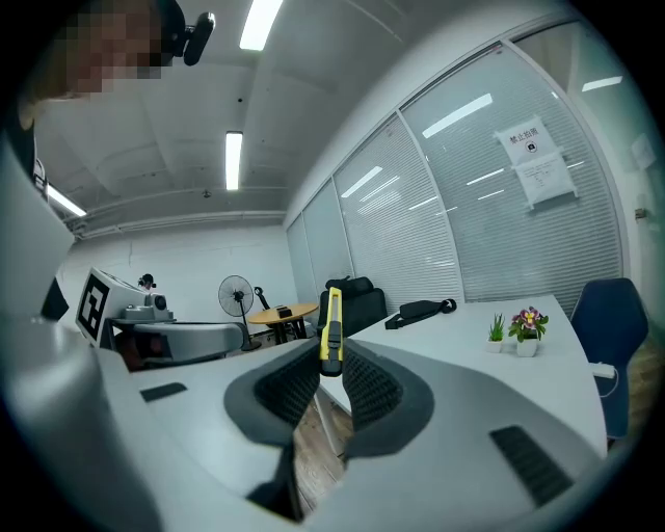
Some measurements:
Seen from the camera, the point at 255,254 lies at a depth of 335.6 cm.
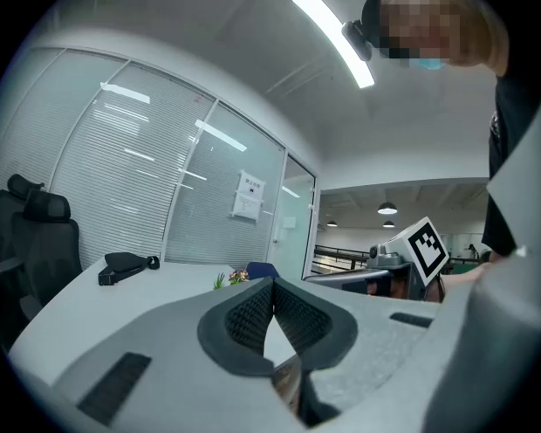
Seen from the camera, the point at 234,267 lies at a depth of 125.0 cm.
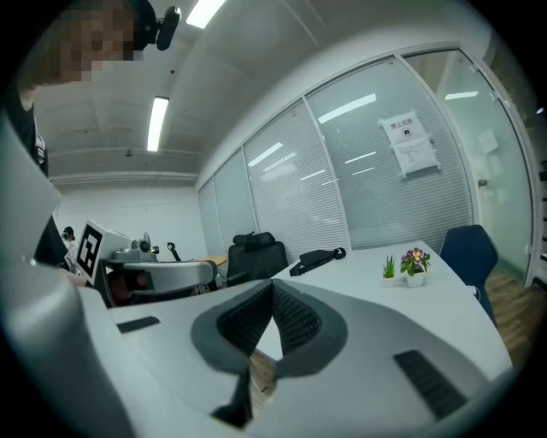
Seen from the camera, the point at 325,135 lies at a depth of 102.0 cm.
